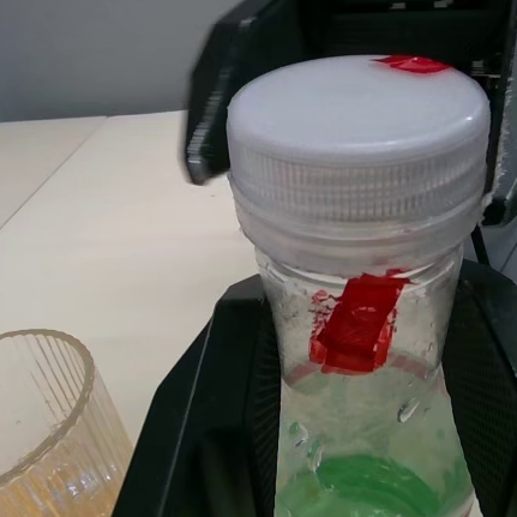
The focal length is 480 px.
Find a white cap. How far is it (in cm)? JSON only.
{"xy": [360, 151], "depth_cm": 5.5}
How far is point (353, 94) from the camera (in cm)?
6.6
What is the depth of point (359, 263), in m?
0.061
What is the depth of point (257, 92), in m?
0.069
